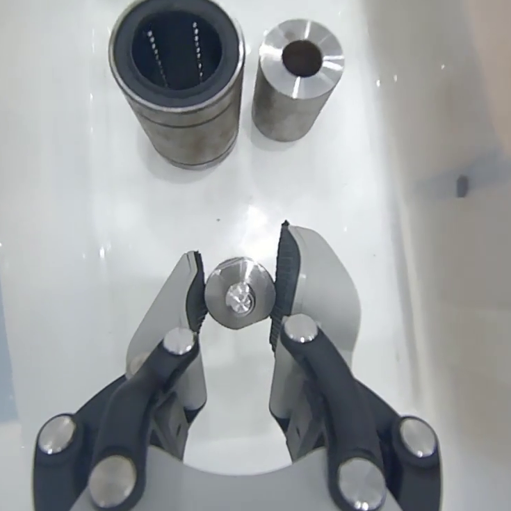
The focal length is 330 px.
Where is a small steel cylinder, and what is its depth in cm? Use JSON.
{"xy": [302, 59], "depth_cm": 15.0}
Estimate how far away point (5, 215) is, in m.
0.184
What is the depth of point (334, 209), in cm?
19.6
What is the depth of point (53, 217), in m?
0.185
